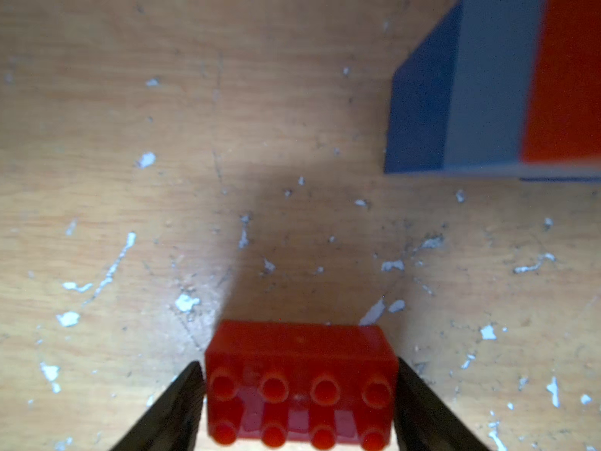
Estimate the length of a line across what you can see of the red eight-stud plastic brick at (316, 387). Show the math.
Actual size: about 5.9 cm
Opposite edges: (206, 383), (394, 390)
Size in the image = sqrt((394 - 206)^2 + (390 - 383)^2) = 188 px
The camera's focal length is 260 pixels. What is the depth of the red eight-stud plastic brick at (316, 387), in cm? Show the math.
Distance from the camera = focal length * actual size / size in the image = 260 * 5.9 / 188 = 8.2 cm
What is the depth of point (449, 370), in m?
0.10
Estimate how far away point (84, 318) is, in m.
0.10
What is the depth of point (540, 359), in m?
0.10
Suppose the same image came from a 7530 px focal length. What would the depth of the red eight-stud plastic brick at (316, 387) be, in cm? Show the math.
Distance from the camera = focal length * actual size / size in the image = 7530 * 5.9 / 188 = 236.3 cm
